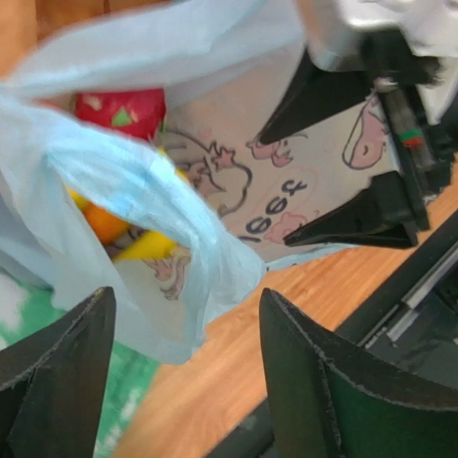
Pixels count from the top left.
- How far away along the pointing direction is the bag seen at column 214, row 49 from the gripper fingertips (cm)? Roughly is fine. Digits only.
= 30
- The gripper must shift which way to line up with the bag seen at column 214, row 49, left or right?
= right
